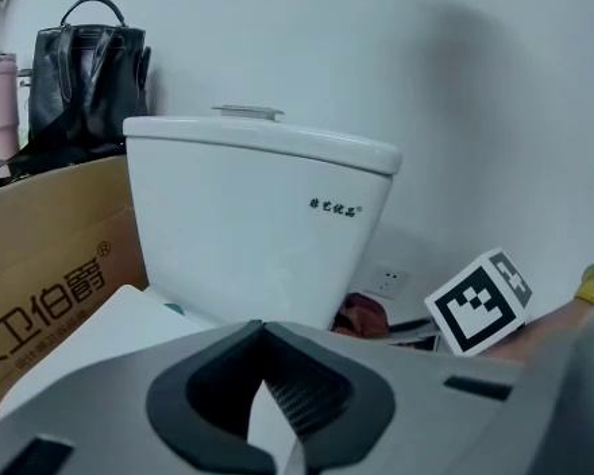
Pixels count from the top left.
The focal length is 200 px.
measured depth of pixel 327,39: 0.275 metres
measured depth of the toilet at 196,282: 0.291 metres
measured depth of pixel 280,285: 0.251 metres
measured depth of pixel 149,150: 0.207 metres
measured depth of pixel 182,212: 0.237 metres
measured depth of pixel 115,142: 0.276 metres
